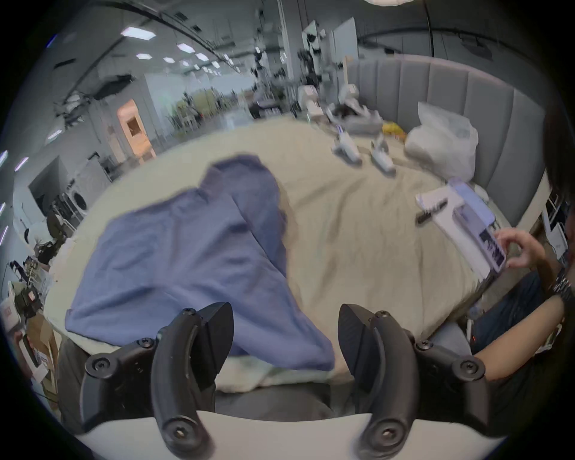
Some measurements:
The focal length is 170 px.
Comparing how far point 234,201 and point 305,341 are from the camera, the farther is point 234,201.
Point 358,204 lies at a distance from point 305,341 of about 242 mm.
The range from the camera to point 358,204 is 292 mm.
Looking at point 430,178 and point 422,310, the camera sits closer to point 422,310.
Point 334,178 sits 352 mm from the camera.
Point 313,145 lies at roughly 496 mm from the camera.
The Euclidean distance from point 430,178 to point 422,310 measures 355 mm.
